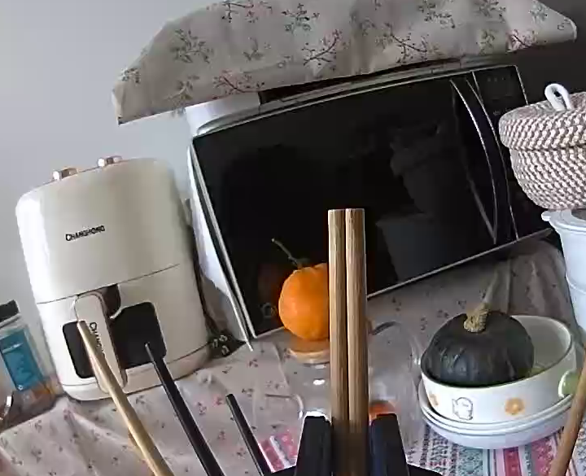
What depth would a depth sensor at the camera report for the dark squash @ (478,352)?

~39.5 centimeters

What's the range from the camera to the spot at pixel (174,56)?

~49.8 centimeters

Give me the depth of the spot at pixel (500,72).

~60.4 centimeters

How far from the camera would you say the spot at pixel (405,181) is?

~59.6 centimeters

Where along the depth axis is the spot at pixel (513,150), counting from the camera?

~47.1 centimeters

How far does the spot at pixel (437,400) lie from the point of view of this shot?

~40.9 centimeters

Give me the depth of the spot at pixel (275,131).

~55.3 centimeters

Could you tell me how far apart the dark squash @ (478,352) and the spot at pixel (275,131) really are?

~31.9 centimeters

